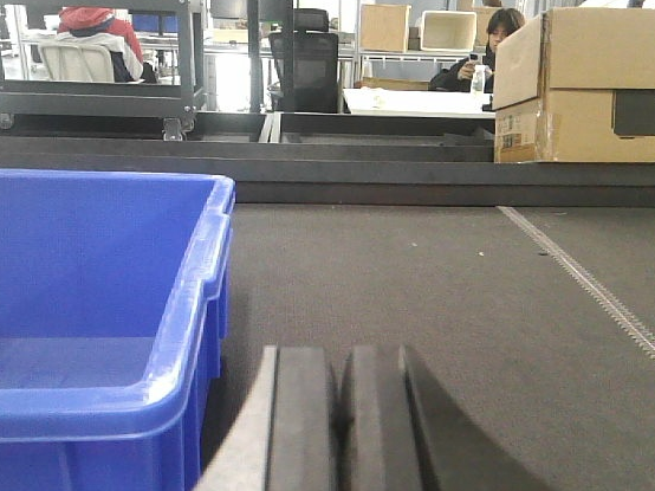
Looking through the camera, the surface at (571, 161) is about 100.9 cm away.
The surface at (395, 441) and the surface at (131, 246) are 50.5 cm apart.
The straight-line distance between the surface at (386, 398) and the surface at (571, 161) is 101.6 cm.
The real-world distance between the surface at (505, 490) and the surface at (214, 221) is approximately 38.1 cm.
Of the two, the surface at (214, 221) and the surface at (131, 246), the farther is the surface at (131, 246).
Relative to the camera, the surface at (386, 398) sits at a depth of 9.6 cm.
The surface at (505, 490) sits 7.5 cm from the camera.
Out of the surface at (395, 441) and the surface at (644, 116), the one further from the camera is the surface at (644, 116).
